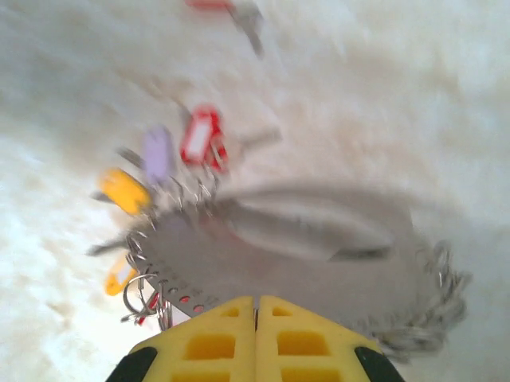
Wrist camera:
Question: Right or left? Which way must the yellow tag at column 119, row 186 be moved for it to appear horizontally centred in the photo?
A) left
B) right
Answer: B)

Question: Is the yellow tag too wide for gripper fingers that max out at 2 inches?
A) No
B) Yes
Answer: A)

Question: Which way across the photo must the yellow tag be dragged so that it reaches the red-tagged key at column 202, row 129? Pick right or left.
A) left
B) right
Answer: B)

